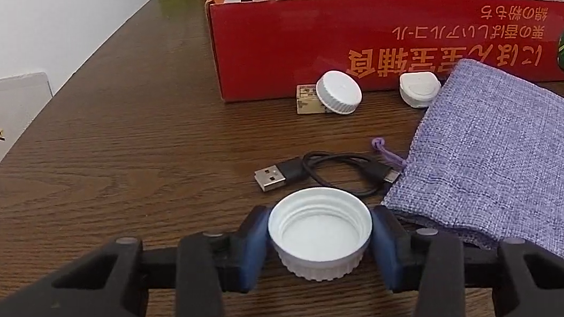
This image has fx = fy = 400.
> Keeping the white cap seen at (338, 91) where it is, which way must the cardboard box seen at (445, 14) be moved to reach it, right or left?
Left
> To reach the white cap seen at (338, 91), which vertical direction in the picture must the cardboard box seen at (445, 14) travel?
Down
> Is the white cap seen at (338, 91) too wide for the fingers, given they open to 7cm?
No
